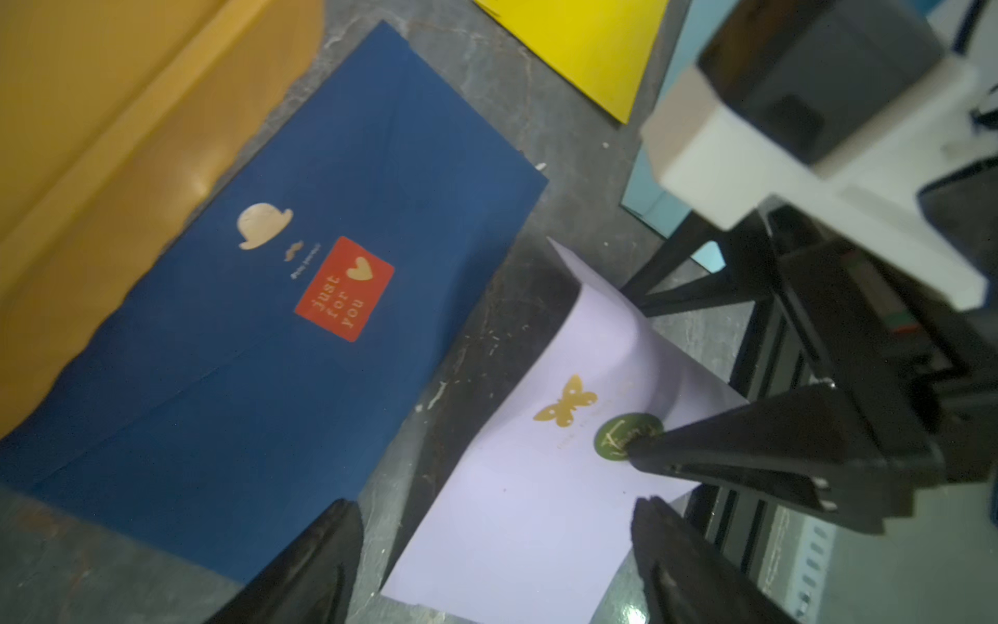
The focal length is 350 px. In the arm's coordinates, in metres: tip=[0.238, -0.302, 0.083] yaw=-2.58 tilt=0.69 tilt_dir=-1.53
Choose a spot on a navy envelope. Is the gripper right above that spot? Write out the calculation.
Navy envelope: pixel (216, 419)
Spot straight below the gripper: (435, 446)
Error right in the image ~ -0.086 m
Error up in the image ~ 0.017 m
Image right, in the arm's axes = (cos(yaw), sin(yaw)) = (cos(-2.58), sin(-2.58)) = (-0.846, -0.533)
Image up, in the arm's axes = (-sin(yaw), cos(yaw)) = (0.533, -0.846)
Move = error right * image right + error up * image up = -0.086 * (-0.846, -0.533) + 0.017 * (0.533, -0.846) = (0.082, 0.031) m
Goal = tip + move = (0.238, -0.302) + (0.082, 0.031) = (0.320, -0.271) m
Distance to move = sqrt(0.082**2 + 0.031**2) = 0.088 m
Lined up (within 0.02 m)? 0.088 >= 0.02, so no
